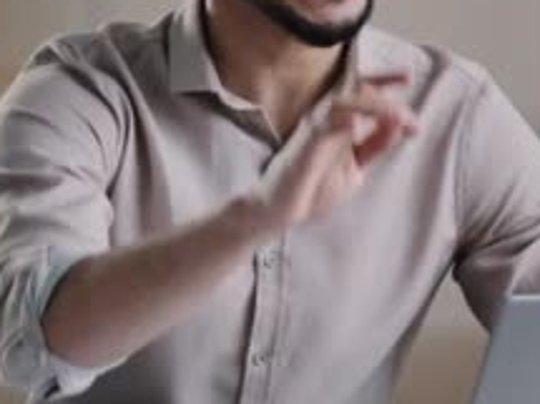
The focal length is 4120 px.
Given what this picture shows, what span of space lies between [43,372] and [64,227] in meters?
0.16

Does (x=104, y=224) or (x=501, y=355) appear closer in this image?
(x=501, y=355)

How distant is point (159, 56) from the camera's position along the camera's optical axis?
13.8 feet

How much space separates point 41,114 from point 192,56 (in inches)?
8.3

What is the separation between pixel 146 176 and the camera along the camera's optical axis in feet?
13.6

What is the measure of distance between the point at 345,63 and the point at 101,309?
0.63 meters

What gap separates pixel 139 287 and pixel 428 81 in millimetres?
731

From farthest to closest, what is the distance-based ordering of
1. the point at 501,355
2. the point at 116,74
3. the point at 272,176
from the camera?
1. the point at 116,74
2. the point at 272,176
3. the point at 501,355

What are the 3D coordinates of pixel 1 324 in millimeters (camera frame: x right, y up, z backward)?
(-248, -114, -3826)

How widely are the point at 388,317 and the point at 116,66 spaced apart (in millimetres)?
373

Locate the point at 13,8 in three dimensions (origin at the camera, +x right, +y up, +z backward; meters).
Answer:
(-0.42, 0.32, -6.80)

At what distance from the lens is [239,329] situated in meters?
4.04

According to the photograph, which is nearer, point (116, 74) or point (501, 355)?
point (501, 355)

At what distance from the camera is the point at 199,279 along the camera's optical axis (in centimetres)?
363

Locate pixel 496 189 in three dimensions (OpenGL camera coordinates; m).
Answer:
(0.23, 0.01, -4.24)

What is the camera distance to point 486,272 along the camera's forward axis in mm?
4237

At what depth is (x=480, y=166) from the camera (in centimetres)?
424

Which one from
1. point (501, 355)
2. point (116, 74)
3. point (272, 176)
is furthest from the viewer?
point (116, 74)

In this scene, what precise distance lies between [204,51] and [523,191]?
365 mm

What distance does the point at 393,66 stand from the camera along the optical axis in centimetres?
429

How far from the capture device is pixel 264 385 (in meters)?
4.01

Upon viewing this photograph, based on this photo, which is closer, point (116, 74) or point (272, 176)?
point (272, 176)

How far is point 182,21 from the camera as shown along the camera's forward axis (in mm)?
4214
